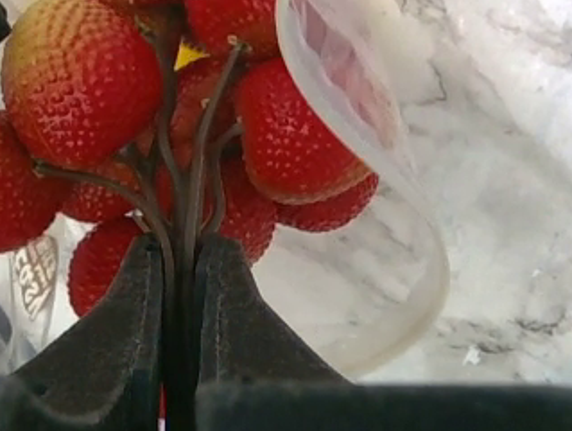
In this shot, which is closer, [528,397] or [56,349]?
[528,397]

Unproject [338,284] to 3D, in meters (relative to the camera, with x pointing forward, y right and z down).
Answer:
(0.325, 0.023, 0.031)

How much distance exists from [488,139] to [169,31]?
6.47 inches

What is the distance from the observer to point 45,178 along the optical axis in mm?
158

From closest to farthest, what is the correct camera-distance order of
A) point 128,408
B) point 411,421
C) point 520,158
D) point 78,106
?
point 411,421 → point 128,408 → point 78,106 → point 520,158

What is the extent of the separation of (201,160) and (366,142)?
38 mm

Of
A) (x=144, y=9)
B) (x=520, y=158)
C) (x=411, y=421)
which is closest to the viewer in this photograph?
(x=411, y=421)

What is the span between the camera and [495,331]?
0.30 metres

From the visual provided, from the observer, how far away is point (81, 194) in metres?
0.17

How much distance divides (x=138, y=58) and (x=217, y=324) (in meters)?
0.08

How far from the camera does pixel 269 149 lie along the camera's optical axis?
0.16 metres

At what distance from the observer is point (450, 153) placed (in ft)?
0.99

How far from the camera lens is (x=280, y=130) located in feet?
0.53

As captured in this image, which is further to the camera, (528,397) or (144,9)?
(144,9)

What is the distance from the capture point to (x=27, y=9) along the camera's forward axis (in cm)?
15.3

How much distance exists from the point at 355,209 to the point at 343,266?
137 mm

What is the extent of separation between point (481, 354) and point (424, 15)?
0.14 m

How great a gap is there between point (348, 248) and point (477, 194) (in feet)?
0.20

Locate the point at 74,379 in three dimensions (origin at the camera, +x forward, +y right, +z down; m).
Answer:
(0.076, -0.023, 0.018)

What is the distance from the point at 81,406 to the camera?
0.218 feet

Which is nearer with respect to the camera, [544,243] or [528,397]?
[528,397]

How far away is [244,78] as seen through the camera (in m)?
0.17

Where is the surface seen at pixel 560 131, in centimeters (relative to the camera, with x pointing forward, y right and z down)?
(28.4, 10.8, -3.3)
